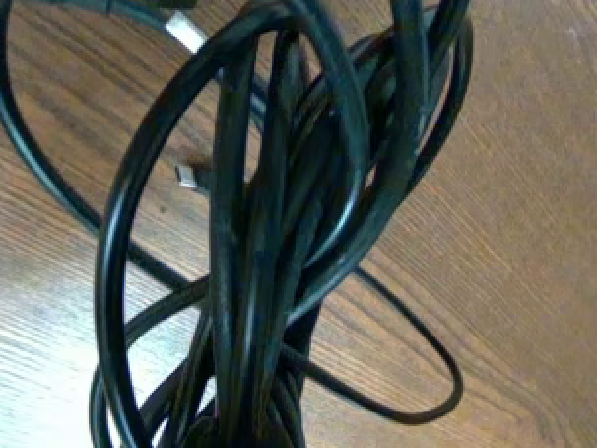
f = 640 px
Estimate how far from the lens pixel (69, 245) is. Reply in plain English.
Answer: It's roughly 8.2 inches from the lens.
which of pixel (448, 255) and pixel (505, 431) does the camera see from farther away
Reply in plain English.
Answer: Farther: pixel (505, 431)
Pixel (203, 224) further away than pixel (495, 107)?
Answer: no
